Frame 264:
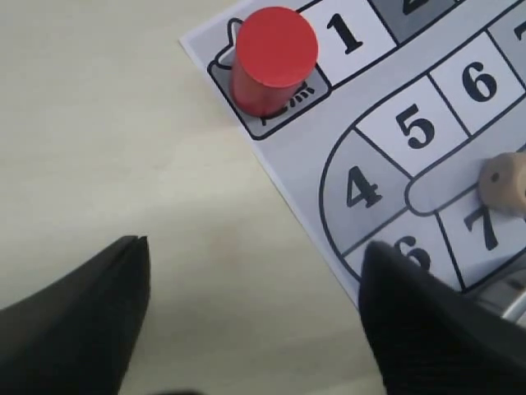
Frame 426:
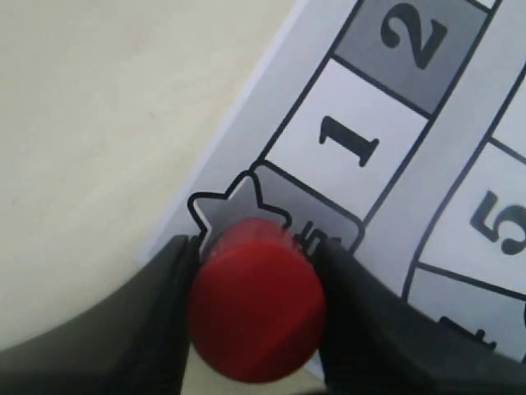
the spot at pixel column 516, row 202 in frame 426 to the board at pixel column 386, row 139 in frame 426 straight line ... 5.3 cm
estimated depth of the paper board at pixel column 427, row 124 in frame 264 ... 22.8 cm
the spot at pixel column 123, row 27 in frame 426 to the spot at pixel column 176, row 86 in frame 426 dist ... 2.9 cm
